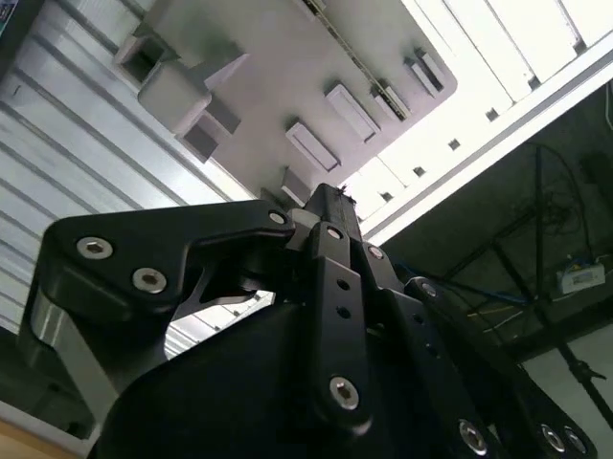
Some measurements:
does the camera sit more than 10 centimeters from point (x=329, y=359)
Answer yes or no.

no

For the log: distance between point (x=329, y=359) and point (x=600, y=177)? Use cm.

150.8 centimeters

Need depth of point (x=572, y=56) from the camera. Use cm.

31.1 centimeters

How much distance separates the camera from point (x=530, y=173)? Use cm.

121.0 centimeters

